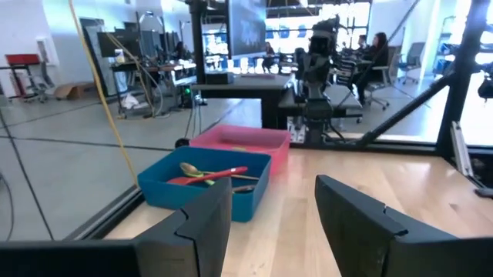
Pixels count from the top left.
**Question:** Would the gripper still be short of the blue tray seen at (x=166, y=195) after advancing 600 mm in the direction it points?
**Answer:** No.

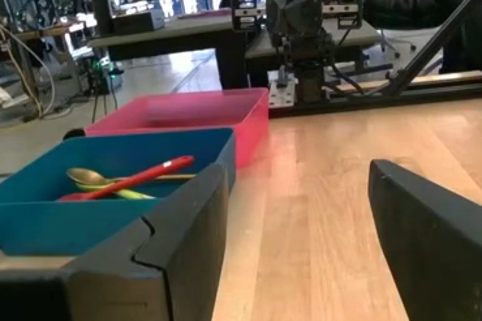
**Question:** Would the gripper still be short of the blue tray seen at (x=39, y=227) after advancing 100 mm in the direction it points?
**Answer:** Yes.

